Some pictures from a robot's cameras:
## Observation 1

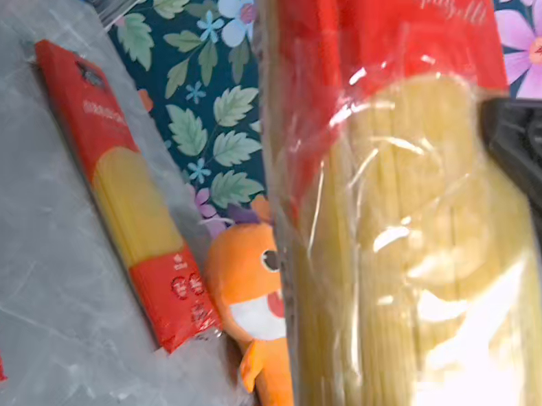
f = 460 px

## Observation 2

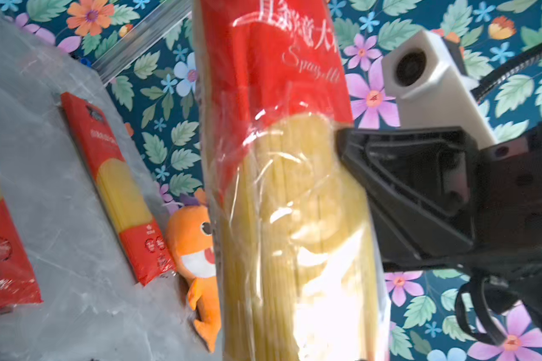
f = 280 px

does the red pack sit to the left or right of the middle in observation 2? Left.
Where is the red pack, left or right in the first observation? Left.
